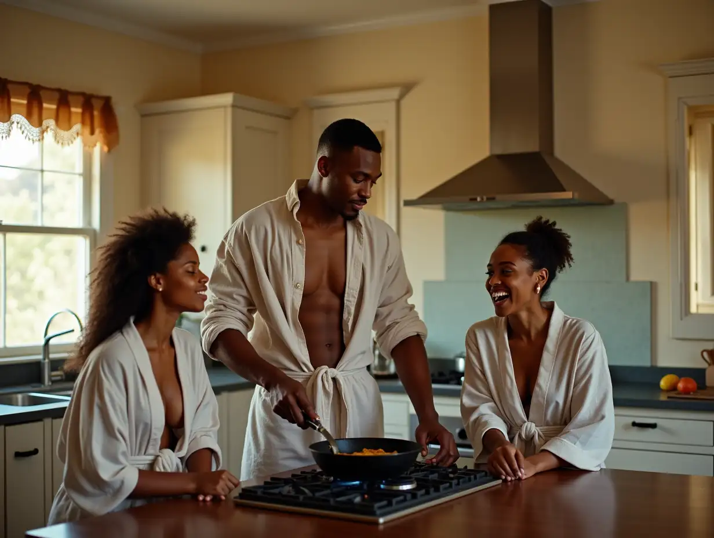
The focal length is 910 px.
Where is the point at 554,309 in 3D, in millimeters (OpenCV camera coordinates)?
(574, 119, 2641)

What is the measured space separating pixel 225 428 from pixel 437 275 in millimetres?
1368

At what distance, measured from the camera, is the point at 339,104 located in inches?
199

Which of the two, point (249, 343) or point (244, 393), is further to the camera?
point (244, 393)

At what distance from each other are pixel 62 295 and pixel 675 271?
10.0ft

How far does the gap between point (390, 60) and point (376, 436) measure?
272cm

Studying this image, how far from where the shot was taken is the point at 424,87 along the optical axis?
485cm

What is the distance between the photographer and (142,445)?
220 cm

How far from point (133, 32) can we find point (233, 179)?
1043 millimetres

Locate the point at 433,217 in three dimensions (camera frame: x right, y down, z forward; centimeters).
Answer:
(41, -28, 484)

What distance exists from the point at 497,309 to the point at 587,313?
76.6 inches

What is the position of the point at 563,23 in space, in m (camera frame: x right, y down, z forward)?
(1.02, -1.21, 4.50)

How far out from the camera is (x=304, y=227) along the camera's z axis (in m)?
2.73

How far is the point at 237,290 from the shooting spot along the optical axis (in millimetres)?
2682

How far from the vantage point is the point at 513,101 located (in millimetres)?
4426

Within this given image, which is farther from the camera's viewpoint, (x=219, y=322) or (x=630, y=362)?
(x=630, y=362)

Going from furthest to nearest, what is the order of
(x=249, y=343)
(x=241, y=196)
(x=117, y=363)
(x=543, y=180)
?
(x=241, y=196)
(x=543, y=180)
(x=249, y=343)
(x=117, y=363)

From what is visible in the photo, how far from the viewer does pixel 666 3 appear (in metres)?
4.28

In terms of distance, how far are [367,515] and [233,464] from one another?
2.79 m

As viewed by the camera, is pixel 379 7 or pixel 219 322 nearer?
pixel 219 322

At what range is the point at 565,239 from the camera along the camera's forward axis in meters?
2.83

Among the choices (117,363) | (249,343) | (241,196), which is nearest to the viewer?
(117,363)

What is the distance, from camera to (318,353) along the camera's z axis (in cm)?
267
